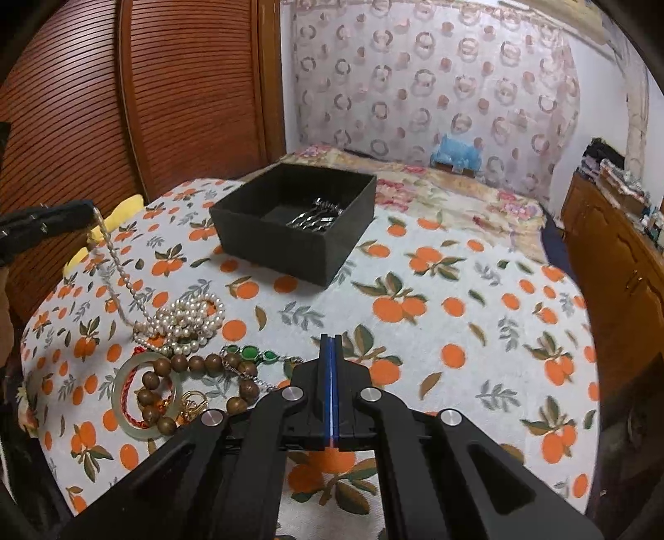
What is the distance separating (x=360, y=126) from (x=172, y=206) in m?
1.910

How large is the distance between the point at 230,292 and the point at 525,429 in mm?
269

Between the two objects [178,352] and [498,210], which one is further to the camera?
[498,210]

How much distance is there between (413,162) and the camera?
1.834 metres

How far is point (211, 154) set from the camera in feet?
3.134

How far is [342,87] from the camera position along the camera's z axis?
1632 millimetres

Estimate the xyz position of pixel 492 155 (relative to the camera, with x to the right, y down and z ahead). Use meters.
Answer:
(1.211, -0.938, 1.463)

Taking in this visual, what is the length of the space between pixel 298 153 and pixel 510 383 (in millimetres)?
1437

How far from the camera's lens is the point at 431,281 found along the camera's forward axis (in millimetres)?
222

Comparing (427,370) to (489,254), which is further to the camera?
(489,254)

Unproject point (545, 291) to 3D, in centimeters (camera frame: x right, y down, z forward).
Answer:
(23.4, 1.2, 20.5)

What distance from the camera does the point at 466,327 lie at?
18.5 centimetres

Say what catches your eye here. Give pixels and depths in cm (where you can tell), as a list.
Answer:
- pale jade bangle (118,399)
- brown wooden bead bracelet (194,366)
- table (477,332): 18.1 cm
- green-stone chain (253,354)
- strand (124,283)

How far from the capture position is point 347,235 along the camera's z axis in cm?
22.6

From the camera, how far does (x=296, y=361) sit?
6.78 inches

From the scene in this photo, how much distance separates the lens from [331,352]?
107mm

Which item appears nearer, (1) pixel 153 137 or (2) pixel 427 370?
(2) pixel 427 370

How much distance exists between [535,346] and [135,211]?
0.840 m
